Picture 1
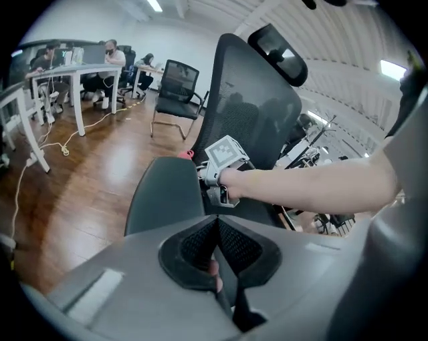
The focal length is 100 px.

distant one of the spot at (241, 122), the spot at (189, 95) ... the spot at (189, 95)
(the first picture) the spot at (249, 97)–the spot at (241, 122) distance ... 8.3cm
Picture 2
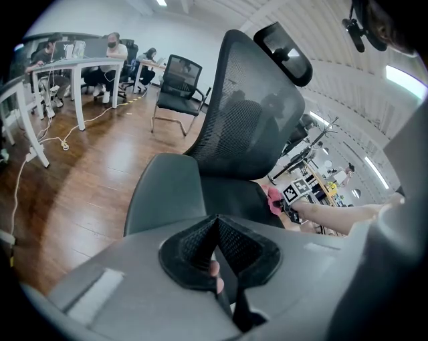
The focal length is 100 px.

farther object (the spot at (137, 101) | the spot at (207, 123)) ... the spot at (137, 101)
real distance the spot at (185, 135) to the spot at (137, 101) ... 130.2cm
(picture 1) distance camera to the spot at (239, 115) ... 27.8cm
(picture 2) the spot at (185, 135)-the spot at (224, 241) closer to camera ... the spot at (224, 241)
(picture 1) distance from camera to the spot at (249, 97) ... 25.6cm
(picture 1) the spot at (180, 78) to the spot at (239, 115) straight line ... 126.3cm
